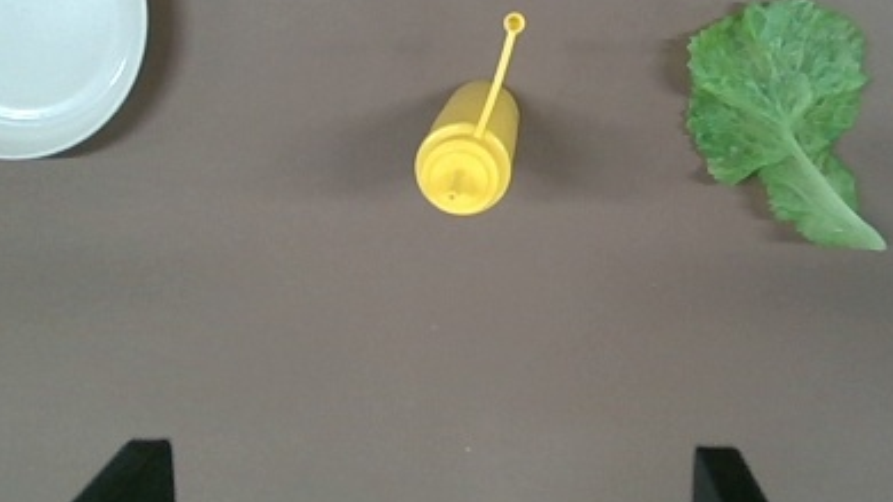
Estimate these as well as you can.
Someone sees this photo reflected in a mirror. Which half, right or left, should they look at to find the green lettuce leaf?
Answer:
Left.
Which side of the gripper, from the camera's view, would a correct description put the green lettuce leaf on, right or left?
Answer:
Right.
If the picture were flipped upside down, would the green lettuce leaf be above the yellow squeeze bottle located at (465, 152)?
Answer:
No.
